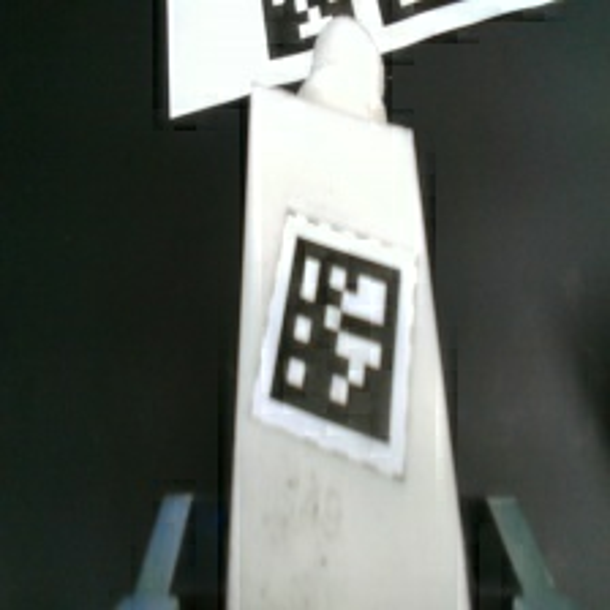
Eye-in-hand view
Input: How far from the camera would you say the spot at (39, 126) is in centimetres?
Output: The spot at (39, 126) sits about 21.8 centimeters away.
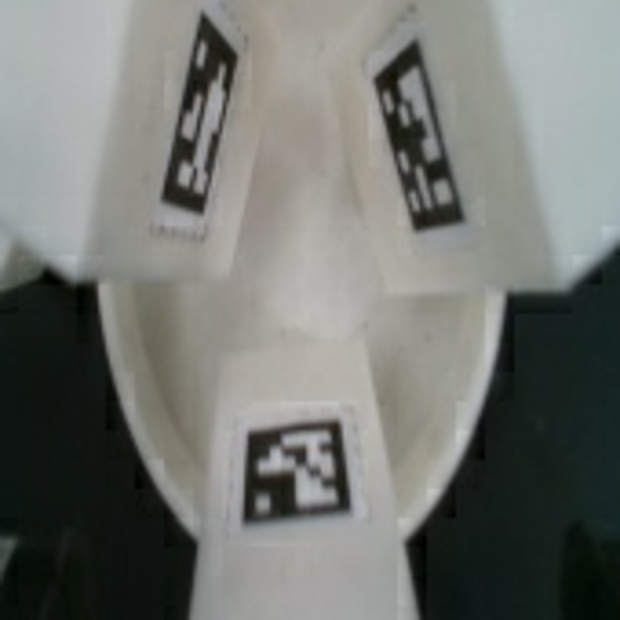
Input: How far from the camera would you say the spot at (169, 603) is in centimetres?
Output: The spot at (169, 603) sits about 17.8 centimeters away.
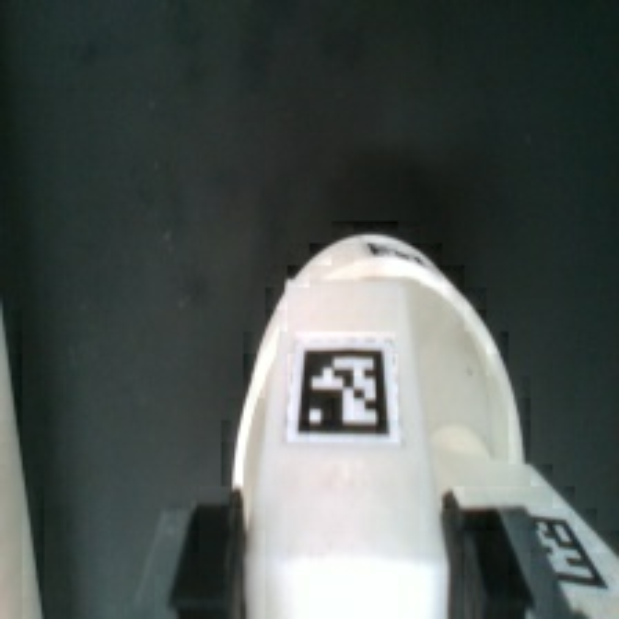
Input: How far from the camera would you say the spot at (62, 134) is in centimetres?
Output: The spot at (62, 134) sits about 16.4 centimeters away.
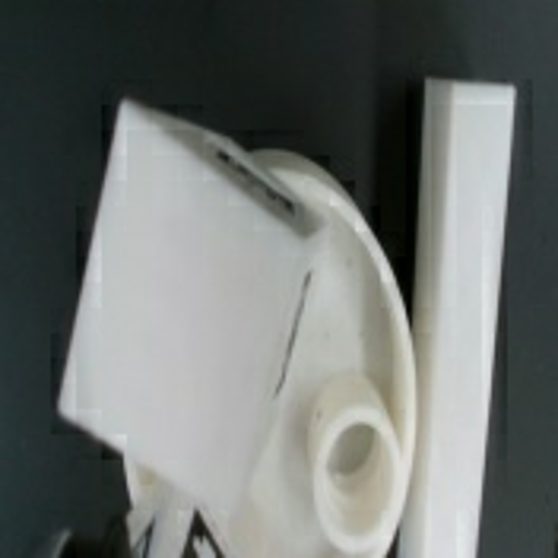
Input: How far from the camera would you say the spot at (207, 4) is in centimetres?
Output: The spot at (207, 4) sits about 18.2 centimeters away.
